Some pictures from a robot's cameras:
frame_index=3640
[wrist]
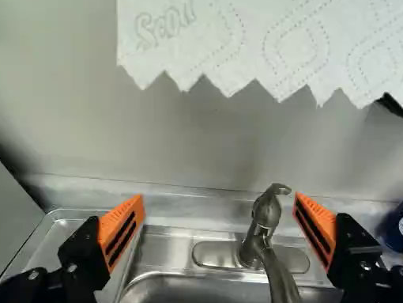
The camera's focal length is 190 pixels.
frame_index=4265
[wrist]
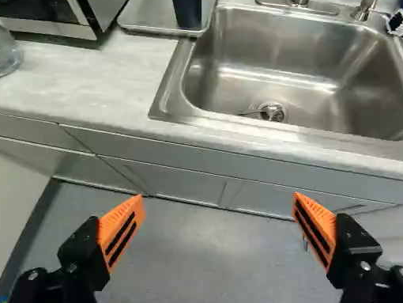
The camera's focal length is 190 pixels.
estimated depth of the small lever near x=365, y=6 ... 0.499 m
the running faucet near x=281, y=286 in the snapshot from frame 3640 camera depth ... 0.200 m
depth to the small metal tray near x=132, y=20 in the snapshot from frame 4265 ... 0.518 m
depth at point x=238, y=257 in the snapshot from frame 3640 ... 0.403 m
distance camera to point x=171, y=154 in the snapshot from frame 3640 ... 0.396 m
